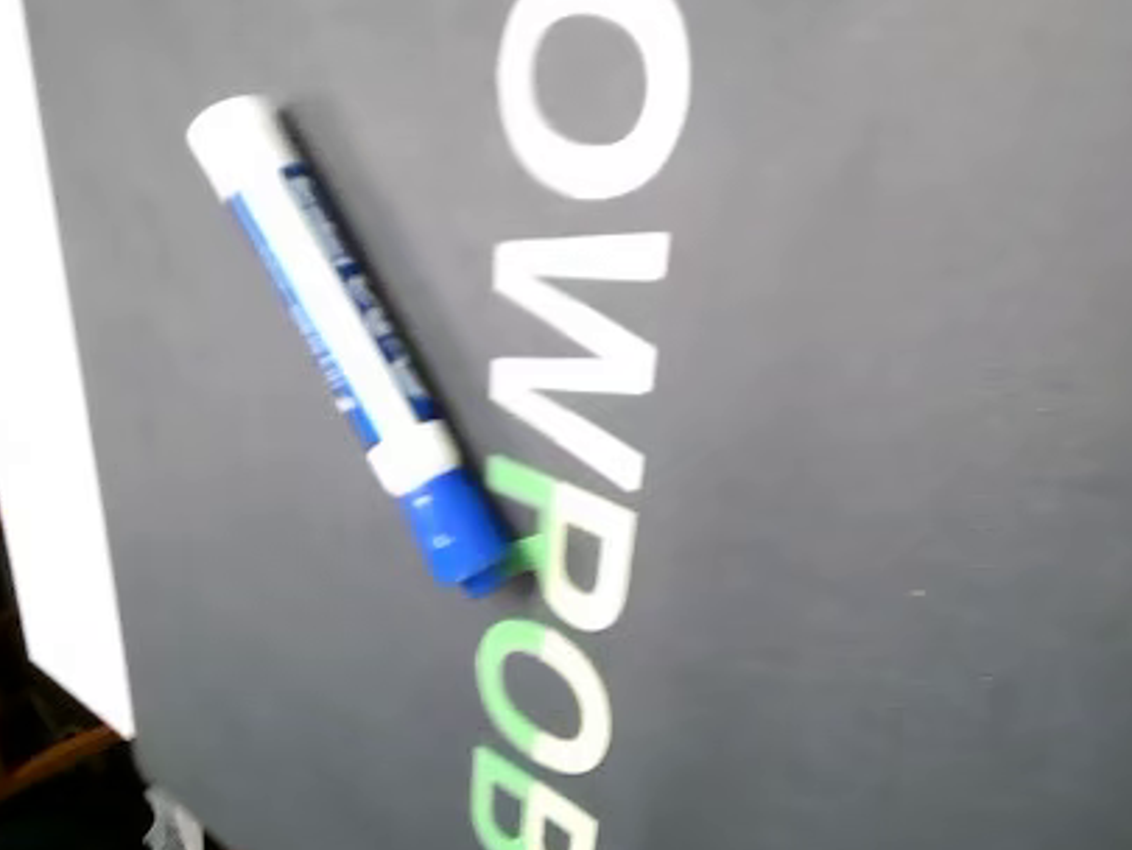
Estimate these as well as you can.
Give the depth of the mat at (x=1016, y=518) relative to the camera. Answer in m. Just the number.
0.148
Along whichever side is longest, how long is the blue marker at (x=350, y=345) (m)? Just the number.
0.119
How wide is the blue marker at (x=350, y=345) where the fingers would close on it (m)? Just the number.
0.020
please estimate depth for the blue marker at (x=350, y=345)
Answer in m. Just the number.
0.208
